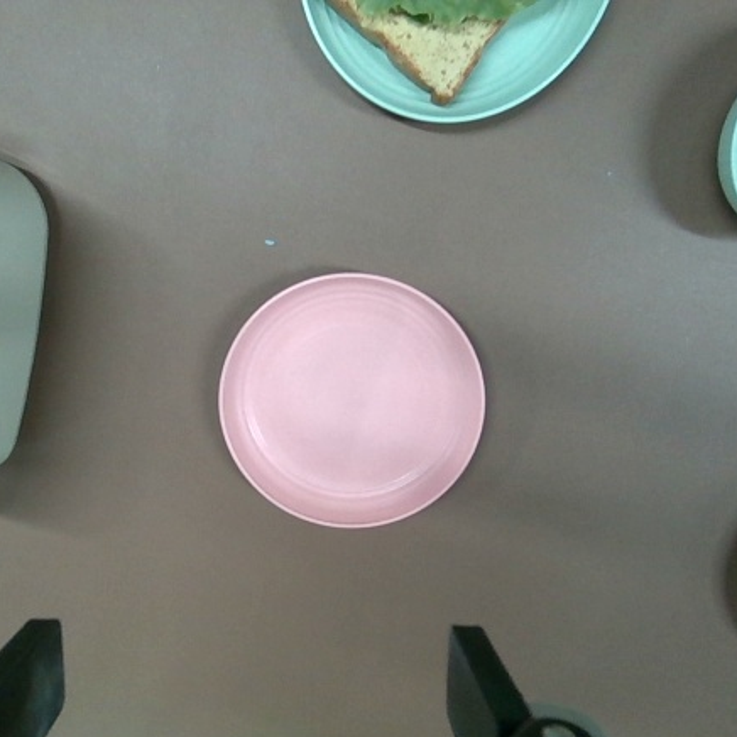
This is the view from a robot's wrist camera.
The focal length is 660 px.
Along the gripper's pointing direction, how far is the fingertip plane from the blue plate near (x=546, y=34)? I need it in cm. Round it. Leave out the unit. 28
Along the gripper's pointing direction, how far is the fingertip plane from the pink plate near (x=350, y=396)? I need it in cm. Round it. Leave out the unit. 35
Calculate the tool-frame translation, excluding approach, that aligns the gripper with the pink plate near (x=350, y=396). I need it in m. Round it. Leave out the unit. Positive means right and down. +0.05, -0.04
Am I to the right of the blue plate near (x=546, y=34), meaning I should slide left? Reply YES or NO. NO
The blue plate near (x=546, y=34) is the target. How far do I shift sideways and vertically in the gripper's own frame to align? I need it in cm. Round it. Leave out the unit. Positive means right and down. +17, -28
